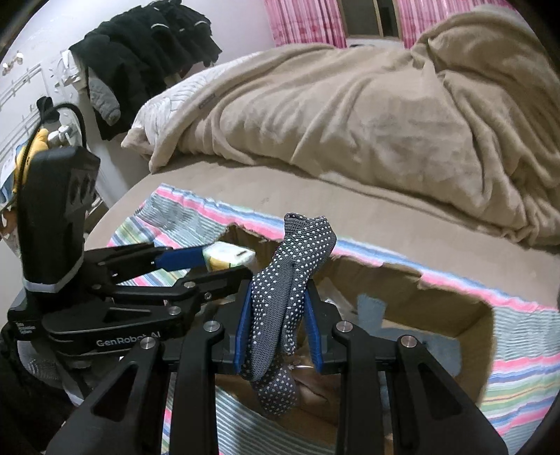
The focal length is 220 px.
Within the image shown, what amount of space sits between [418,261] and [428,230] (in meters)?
0.063

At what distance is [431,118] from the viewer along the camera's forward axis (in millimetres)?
220

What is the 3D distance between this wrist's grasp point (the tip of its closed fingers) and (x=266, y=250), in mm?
77

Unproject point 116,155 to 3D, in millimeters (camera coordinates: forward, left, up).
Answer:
(1227, 1213, 556)

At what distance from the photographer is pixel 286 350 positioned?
0.094 m

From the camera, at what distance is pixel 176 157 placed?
22.71 inches

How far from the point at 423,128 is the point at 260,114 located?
0.936ft

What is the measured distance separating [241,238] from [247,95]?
0.345 m

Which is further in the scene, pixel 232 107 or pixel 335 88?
pixel 232 107

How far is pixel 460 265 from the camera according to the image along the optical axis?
21.0cm

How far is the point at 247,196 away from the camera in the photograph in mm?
391

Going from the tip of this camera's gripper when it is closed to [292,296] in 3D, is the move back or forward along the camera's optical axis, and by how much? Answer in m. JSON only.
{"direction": "back", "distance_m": 0.023}

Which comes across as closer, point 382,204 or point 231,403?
point 231,403

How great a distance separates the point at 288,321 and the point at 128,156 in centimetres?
180.0

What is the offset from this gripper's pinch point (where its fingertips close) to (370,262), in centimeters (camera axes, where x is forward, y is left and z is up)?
(2.0, -6.9, 1.2)

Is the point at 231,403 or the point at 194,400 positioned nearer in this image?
the point at 194,400

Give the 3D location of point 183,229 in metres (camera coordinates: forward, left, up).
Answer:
(0.341, 0.156, 0.000)

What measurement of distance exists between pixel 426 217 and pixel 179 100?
0.615 m

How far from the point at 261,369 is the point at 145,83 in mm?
1531

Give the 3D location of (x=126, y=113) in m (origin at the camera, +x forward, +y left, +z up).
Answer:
(0.852, 0.834, 0.646)

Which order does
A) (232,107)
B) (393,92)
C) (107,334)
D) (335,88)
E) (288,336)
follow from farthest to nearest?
(232,107) > (335,88) > (393,92) > (288,336) > (107,334)

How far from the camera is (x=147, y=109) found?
0.484 meters

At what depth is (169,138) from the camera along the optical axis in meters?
0.467

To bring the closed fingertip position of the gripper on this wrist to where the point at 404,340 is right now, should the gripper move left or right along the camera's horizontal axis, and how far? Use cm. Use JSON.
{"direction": "right", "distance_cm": 4.7}

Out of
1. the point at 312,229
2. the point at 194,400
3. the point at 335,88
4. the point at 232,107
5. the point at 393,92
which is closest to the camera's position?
the point at 194,400

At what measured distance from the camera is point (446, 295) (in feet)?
0.385

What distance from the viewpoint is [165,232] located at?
1.137ft
